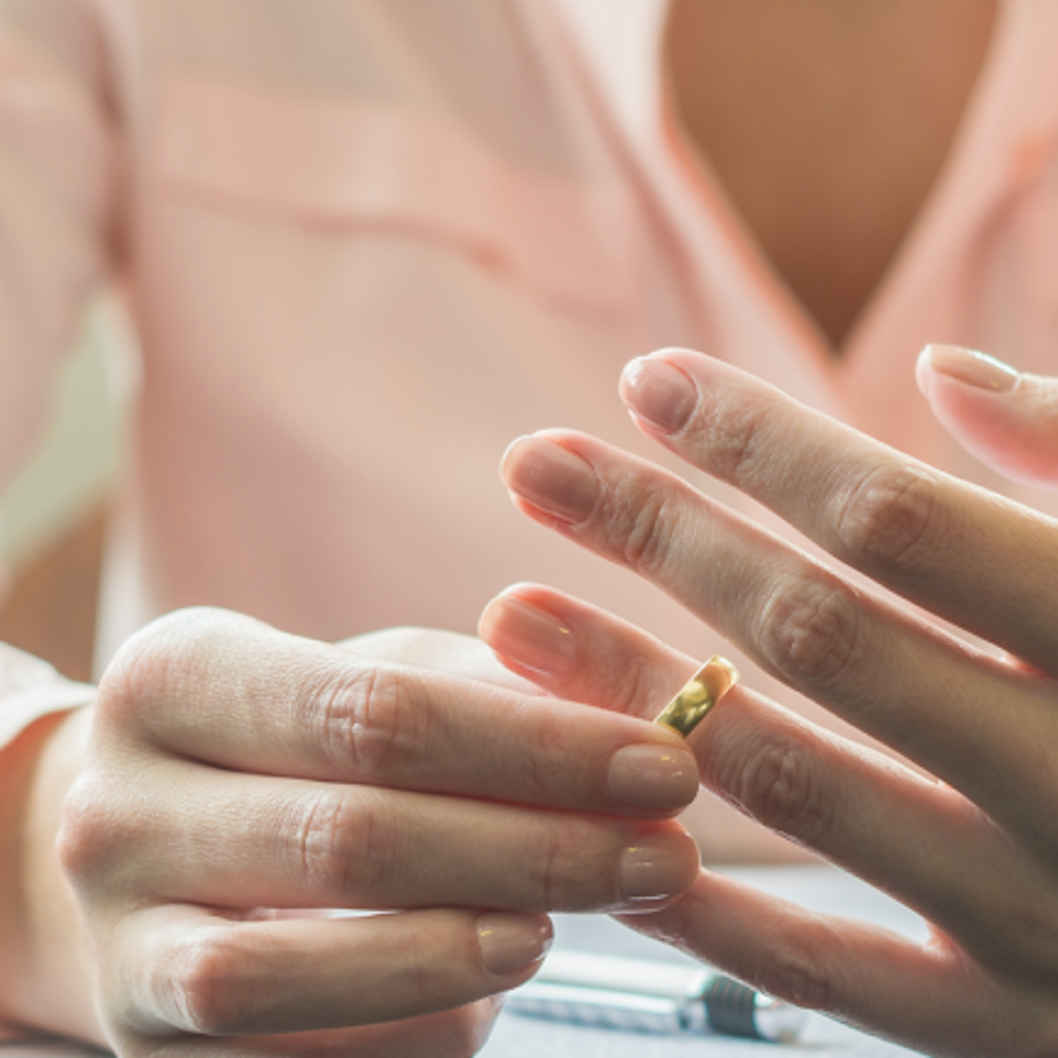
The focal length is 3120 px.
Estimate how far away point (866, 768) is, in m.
0.43
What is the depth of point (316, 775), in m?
0.43
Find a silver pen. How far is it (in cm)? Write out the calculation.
Pixel: (653, 998)
Edge pixels: (509, 990), (805, 1017)
Size in pixels = √((805 − 509)² + (1017 − 990)²) = 297 px
Real size ≈ 4.8 cm
Depth = focal length × real size / size in pixels = 3120 × 4.8 / 297 = 50.4 cm
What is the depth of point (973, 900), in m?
0.43
